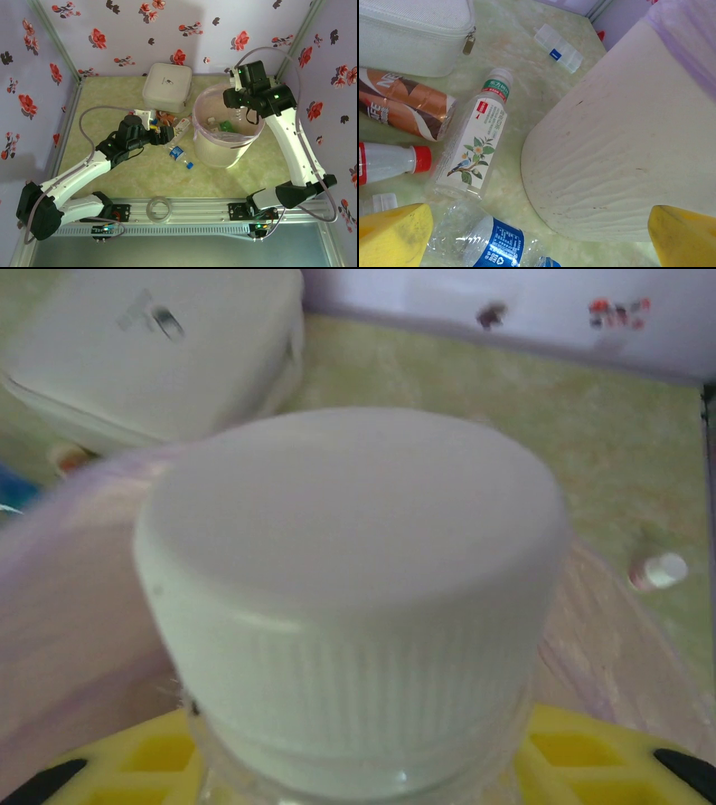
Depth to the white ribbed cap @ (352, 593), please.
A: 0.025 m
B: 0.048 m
B
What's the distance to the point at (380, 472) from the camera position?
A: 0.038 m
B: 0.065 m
B
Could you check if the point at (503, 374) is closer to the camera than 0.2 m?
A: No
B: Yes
A
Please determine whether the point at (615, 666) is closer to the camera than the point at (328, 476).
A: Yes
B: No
B
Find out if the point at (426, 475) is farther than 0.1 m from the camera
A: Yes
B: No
B
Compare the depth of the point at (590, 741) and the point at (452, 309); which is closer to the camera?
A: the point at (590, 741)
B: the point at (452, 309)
A
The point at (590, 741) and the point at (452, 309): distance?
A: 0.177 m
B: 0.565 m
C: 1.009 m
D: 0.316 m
B
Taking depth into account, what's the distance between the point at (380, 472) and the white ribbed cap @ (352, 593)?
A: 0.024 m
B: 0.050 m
A
